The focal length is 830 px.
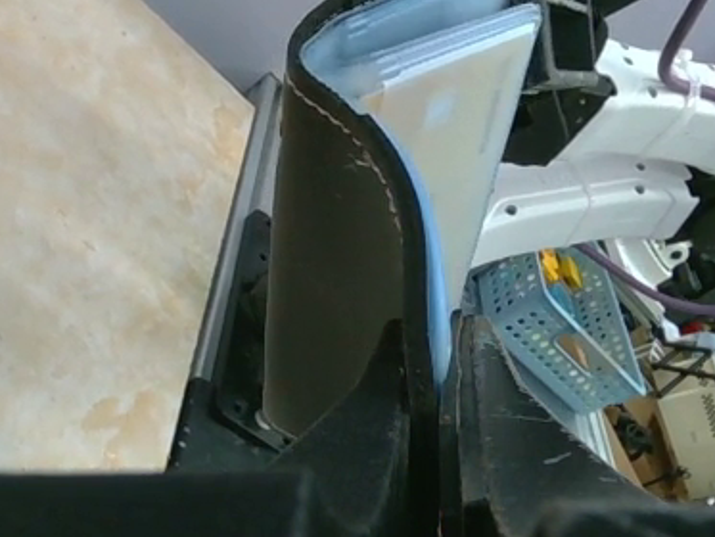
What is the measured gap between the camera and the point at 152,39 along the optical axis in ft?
2.200

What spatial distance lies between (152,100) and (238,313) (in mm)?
185

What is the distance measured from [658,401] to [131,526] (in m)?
3.316

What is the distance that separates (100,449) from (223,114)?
0.350 metres

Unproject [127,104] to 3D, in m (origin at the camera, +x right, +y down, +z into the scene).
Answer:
(-0.159, -0.115, 0.594)

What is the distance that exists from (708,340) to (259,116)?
2928 mm

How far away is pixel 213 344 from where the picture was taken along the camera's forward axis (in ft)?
1.742

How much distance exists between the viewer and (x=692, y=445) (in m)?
2.979

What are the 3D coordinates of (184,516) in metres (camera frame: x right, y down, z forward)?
(-0.008, 0.012, 0.043)

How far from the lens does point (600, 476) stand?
85mm

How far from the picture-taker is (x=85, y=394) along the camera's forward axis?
434mm

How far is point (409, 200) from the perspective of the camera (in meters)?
0.128

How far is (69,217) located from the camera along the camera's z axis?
1.612 feet

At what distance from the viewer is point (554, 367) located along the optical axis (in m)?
0.906

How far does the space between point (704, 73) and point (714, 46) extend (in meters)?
0.334

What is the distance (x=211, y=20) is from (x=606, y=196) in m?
0.421

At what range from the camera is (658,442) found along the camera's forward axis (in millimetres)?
3076

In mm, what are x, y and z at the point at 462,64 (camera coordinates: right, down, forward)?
(21, -40, 160)
